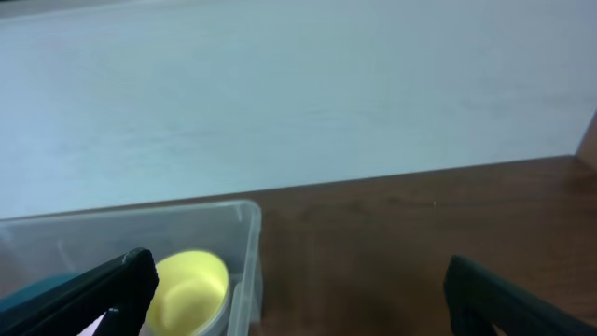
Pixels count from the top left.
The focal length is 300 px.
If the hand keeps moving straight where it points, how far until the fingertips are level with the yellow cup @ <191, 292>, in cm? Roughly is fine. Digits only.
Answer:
22
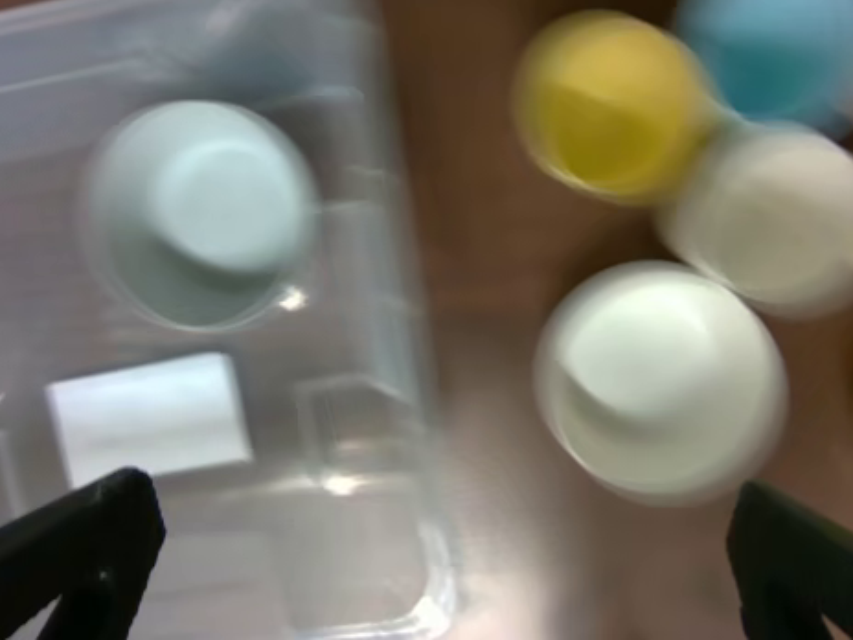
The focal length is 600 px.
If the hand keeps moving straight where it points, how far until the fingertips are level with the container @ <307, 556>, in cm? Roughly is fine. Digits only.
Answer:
21
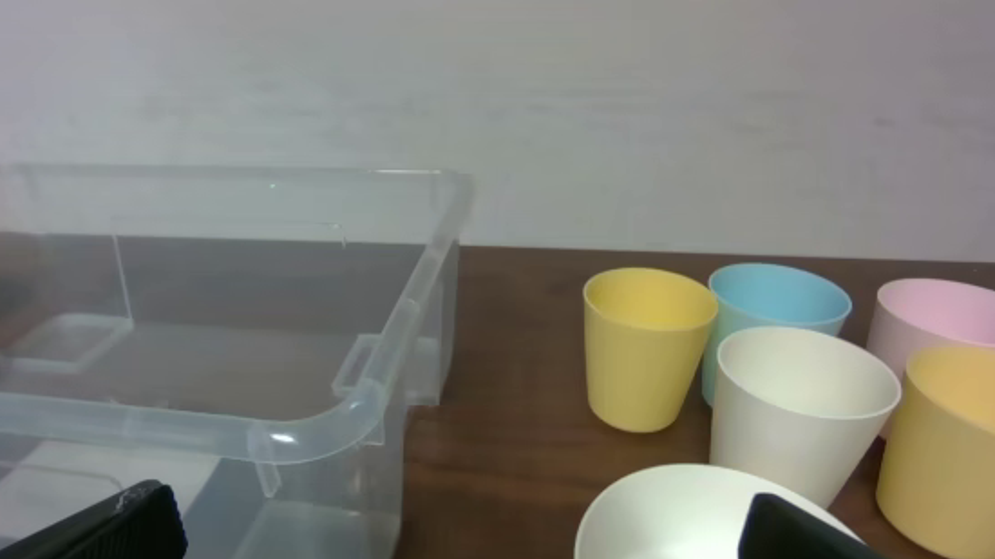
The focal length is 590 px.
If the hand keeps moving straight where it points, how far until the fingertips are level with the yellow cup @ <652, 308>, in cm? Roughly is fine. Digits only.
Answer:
26
